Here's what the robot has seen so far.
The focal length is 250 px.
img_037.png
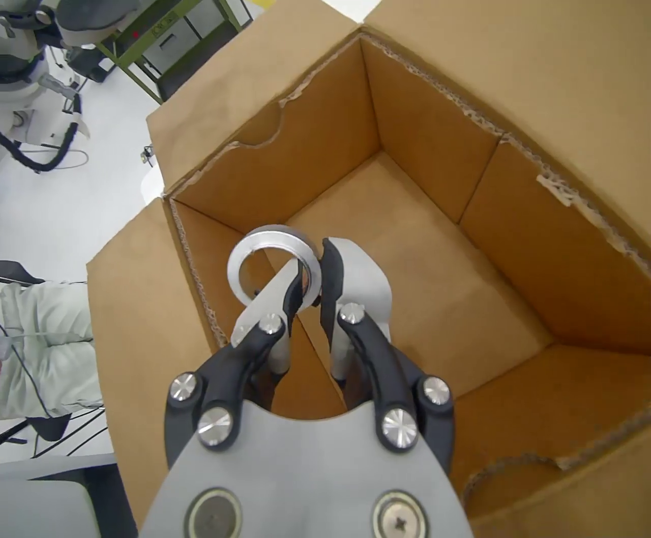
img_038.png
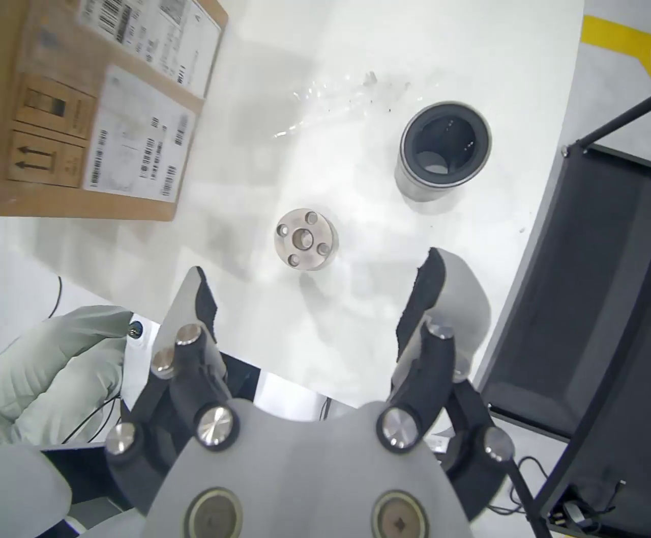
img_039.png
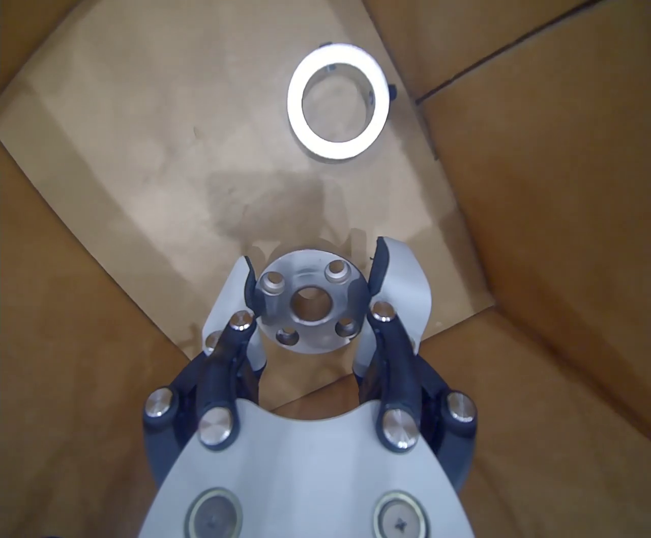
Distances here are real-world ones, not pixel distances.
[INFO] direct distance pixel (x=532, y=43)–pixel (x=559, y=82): 1.5 centimeters.
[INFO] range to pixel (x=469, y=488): 10.8 centimeters.
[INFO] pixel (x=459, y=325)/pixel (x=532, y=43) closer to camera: Pixel (x=532, y=43).
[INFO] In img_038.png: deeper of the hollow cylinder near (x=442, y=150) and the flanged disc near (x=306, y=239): The flanged disc.
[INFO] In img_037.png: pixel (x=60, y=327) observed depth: 60.9 centimeters.
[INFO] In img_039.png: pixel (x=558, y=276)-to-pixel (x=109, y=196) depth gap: 3.5 centimeters.
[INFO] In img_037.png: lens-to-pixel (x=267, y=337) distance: 8.3 centimeters.
